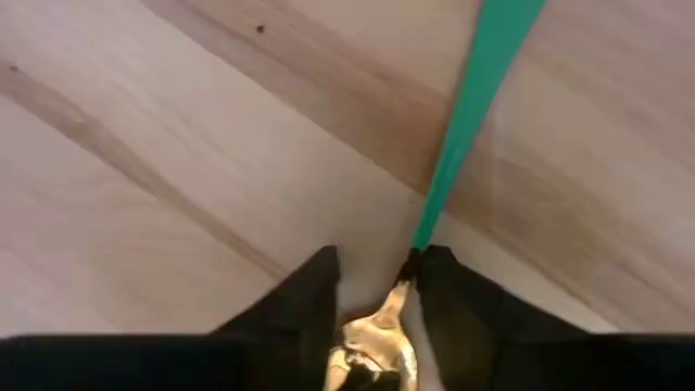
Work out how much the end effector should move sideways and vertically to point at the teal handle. right: 2.6 cm; up: 6.7 cm
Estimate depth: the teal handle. 7.9 cm
